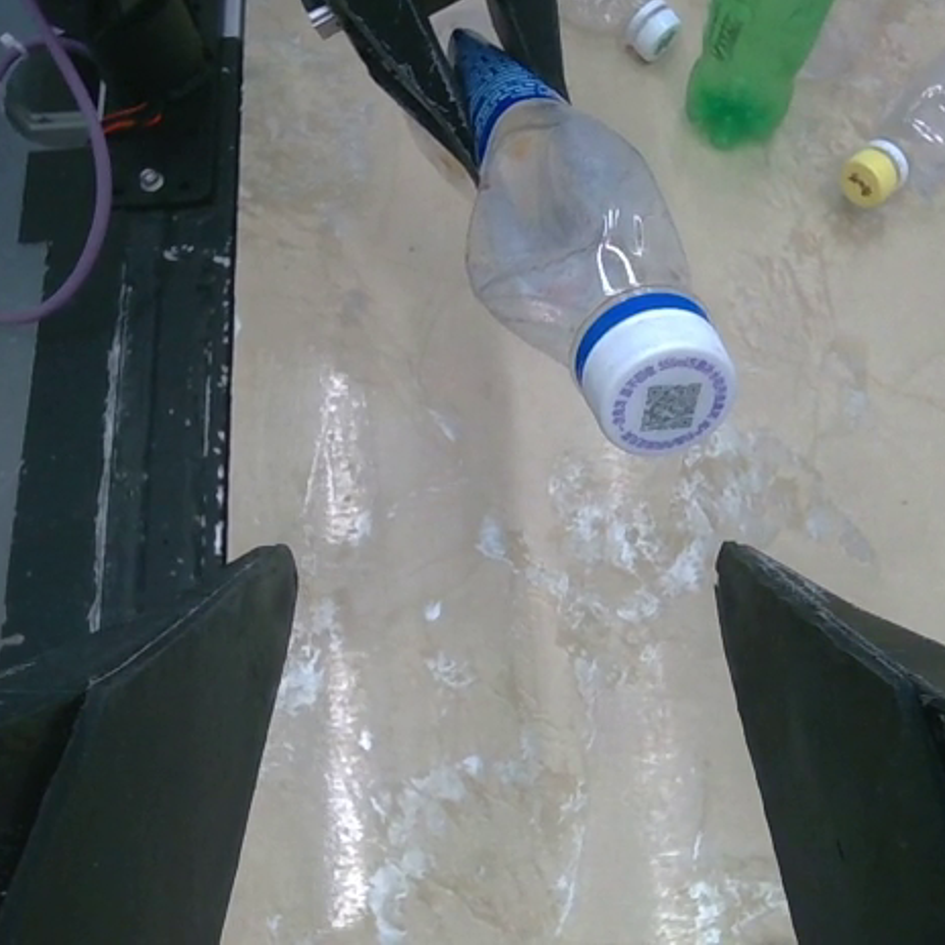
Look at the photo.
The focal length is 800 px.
Operator: If the column index for the yellow cap at (x=868, y=182) were accidentally copied from the white cap at (x=650, y=33), would it be too small or too large, with columns numbered left to right?
Robot: too small
Operator: If the robot grabbed the yellow cap at (x=868, y=182) when it meant to grab the white cap at (x=650, y=33), did it err to the right or left?
Robot: right
